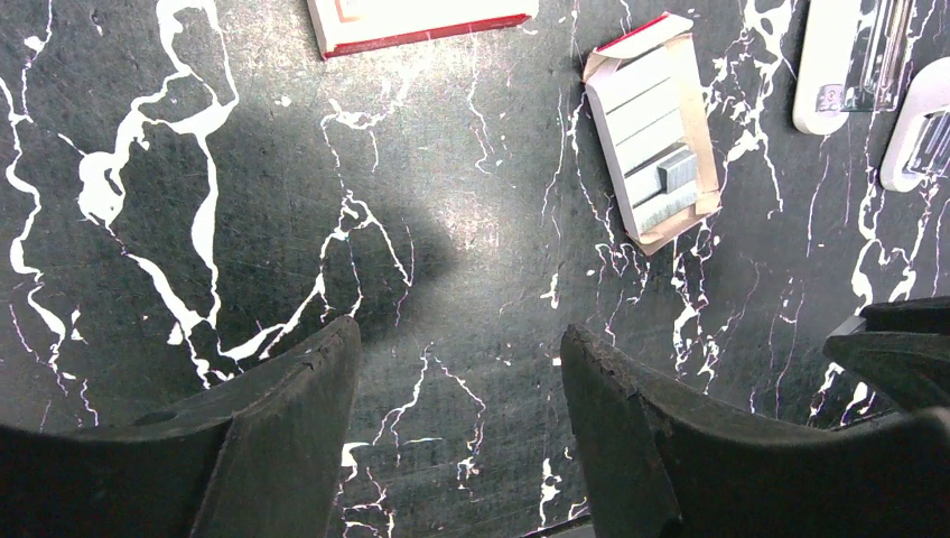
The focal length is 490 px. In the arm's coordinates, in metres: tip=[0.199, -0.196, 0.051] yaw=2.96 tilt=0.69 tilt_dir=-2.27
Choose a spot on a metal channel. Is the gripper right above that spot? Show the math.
Metal channel: pixel (892, 56)
Where the gripper would land: (421, 292)
Gap right in the picture ≈ 0.234 m
Gap up in the picture ≈ 0.093 m
Picture right, in the arm's axes = (cos(yaw), sin(yaw)) = (cos(2.96), sin(2.96)) = (-0.984, 0.181)
Picture up, in the arm's axes = (-sin(yaw), cos(yaw)) = (-0.181, -0.984)
Move = gap right * picture right + gap up * picture up = 0.234 * (-0.984, 0.181) + 0.093 * (-0.181, -0.984) = (-0.247, -0.049) m
New position = tip + move = (0.199, -0.196) + (-0.247, -0.049) = (-0.048, -0.245) m
Length of the move = sqrt((-0.247)^2 + (-0.049)^2) = 0.252 m
Lined up (within 0.02 m)? 0.252 >= 0.02, so no
